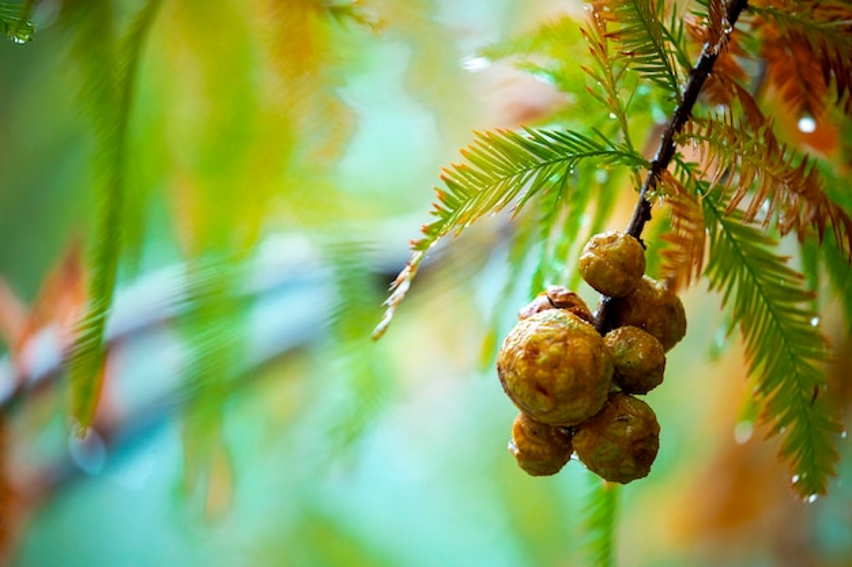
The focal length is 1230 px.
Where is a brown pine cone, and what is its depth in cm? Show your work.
Location: (555, 367)
Opposite edges: (517, 324), (594, 414)
Span in the image = √((594 - 517)² + (414 - 324)²) = 118 px
True span ≈ 2.6 cm
Depth = focal length × true span / span in the image = 1230 × 2.6 / 118 = 27.1 cm
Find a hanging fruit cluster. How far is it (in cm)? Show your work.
Location: (592, 367)
Opposite edges: (554, 473), (630, 237)
Span in the image = √((630 - 554)² + (473 - 237)²) = 248 px
True span ≈ 5.6 cm
Depth = focal length × true span / span in the image = 1230 × 5.6 / 248 = 27.8 cm
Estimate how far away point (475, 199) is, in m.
0.288
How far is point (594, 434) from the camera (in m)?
0.276
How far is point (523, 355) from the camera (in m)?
0.269
